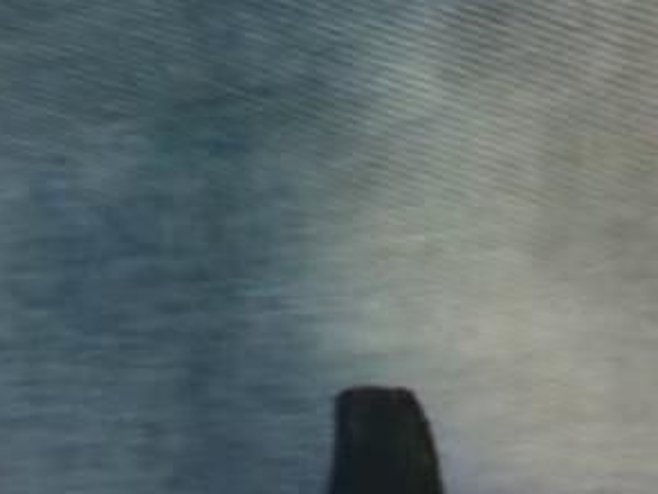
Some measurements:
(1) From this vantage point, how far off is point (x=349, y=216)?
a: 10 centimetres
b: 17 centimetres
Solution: b
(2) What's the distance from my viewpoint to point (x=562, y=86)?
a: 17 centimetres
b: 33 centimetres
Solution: a
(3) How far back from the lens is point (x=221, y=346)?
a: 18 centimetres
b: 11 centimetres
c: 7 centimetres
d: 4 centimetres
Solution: a
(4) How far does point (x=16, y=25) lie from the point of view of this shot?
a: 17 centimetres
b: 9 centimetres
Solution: a
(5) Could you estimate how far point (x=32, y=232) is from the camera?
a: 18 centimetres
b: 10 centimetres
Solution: a
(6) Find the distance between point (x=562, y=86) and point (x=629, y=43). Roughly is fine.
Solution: 1 centimetre
